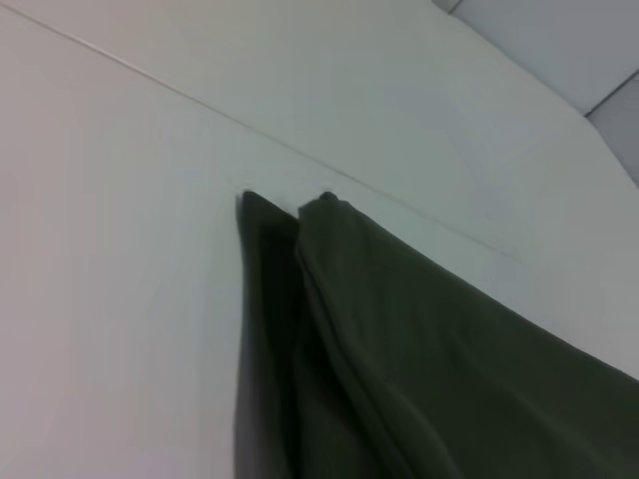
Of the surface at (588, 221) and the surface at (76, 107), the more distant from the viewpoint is the surface at (588, 221).
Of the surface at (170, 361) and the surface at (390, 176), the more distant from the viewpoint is the surface at (390, 176).
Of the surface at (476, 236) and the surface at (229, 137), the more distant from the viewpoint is the surface at (476, 236).
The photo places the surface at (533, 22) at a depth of 95.6 cm.
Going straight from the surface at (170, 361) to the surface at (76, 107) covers 12.8 cm.
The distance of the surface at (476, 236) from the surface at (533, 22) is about 63.9 cm.
